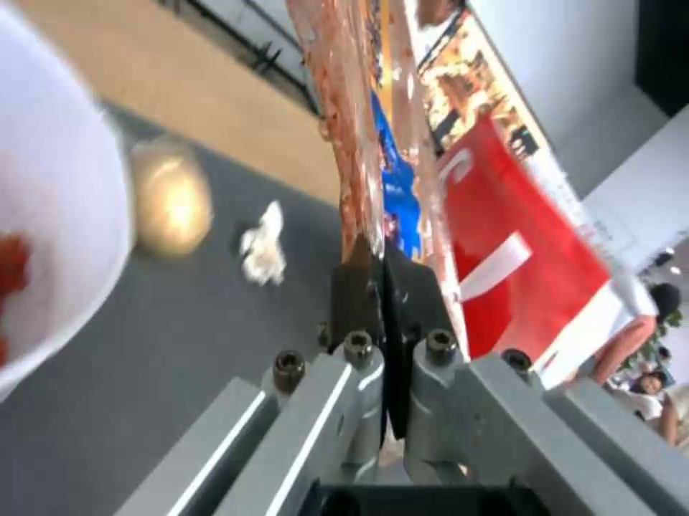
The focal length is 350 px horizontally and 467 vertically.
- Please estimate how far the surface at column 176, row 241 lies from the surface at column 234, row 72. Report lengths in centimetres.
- 43.8 centimetres
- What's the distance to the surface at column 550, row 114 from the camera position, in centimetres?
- Close to 491.8 centimetres.
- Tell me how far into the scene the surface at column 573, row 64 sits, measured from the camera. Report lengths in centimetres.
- The surface at column 573, row 64 sits about 453.8 centimetres away.
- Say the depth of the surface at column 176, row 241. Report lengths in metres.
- The surface at column 176, row 241 sits about 0.319 metres away.
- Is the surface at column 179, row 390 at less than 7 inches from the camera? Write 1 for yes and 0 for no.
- 0
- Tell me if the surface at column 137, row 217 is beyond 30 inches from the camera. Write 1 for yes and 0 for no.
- 0
